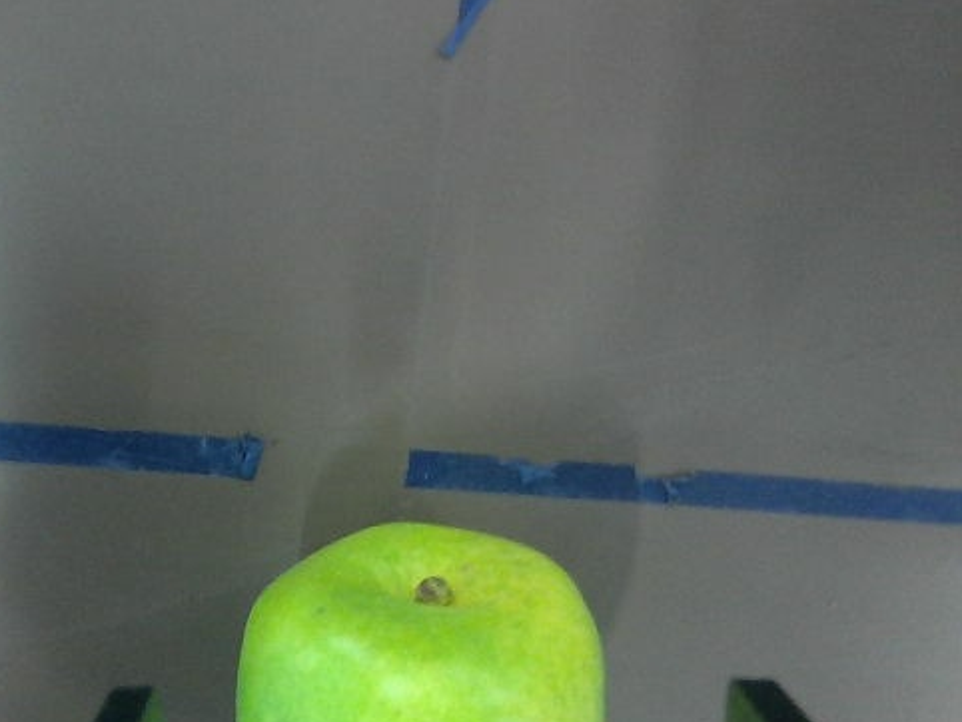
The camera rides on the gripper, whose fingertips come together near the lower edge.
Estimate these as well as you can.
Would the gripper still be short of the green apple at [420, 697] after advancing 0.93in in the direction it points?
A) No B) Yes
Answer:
A
